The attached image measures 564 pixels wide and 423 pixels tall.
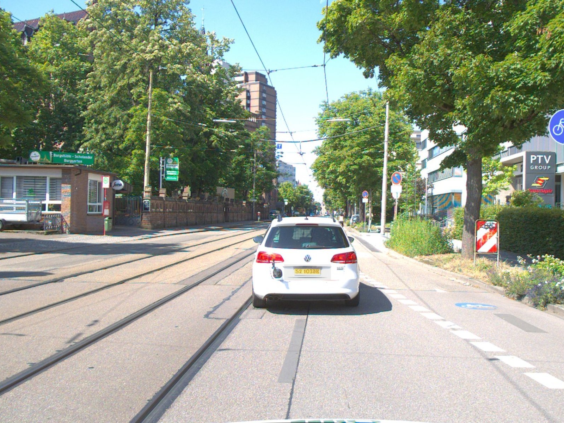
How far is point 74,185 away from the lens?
30.9 m

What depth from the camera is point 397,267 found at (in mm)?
16969

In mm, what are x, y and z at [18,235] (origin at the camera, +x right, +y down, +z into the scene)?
(-12664, 1122, 27971)

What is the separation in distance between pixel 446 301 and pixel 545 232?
11064 mm

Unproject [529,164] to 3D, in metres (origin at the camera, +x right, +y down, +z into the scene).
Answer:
(16.62, -3.00, 37.54)

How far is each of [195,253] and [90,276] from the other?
7286mm

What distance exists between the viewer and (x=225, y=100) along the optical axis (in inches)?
2541

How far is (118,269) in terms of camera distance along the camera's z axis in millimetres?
15072

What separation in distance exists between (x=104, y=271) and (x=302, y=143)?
1132 inches

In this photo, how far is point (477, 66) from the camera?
36.9ft

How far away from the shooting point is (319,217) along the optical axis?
29.7ft

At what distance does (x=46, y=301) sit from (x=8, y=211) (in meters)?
23.4

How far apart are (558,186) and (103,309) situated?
121ft

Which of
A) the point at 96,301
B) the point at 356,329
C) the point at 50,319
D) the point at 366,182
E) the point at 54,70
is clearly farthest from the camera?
the point at 366,182

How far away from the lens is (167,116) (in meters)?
46.2

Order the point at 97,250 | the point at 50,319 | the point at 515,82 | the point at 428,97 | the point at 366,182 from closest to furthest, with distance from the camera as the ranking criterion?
1. the point at 50,319
2. the point at 515,82
3. the point at 428,97
4. the point at 97,250
5. the point at 366,182

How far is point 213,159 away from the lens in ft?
217

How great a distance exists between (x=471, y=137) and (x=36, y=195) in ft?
79.2

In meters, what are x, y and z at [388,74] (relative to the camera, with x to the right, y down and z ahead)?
(2.99, -3.65, 15.78)

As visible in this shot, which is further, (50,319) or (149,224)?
(149,224)

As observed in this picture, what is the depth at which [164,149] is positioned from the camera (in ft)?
155

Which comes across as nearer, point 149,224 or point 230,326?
point 230,326

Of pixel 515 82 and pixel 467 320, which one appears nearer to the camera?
pixel 467 320
